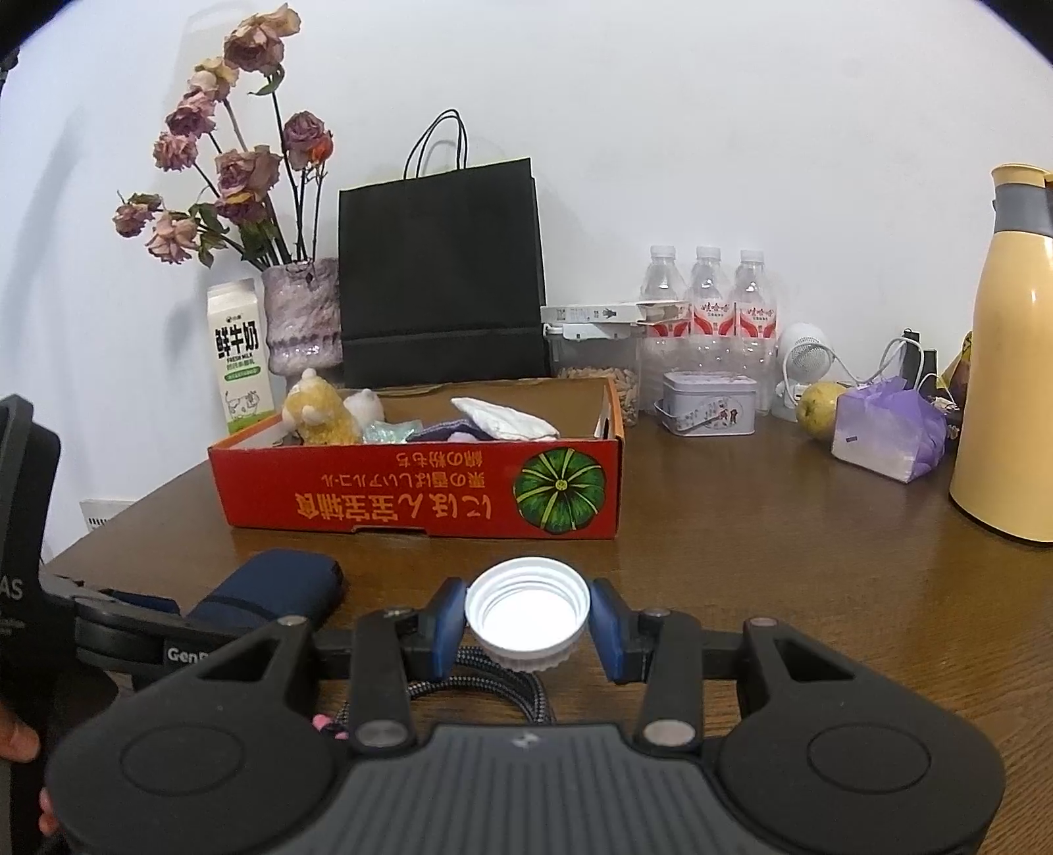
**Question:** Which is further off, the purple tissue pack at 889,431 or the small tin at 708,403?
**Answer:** the small tin

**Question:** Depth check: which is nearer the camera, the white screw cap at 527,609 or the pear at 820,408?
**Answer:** the white screw cap

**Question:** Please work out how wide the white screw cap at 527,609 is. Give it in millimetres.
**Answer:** roughly 33 mm

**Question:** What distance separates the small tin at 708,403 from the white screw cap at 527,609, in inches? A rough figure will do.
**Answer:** roughly 18 in

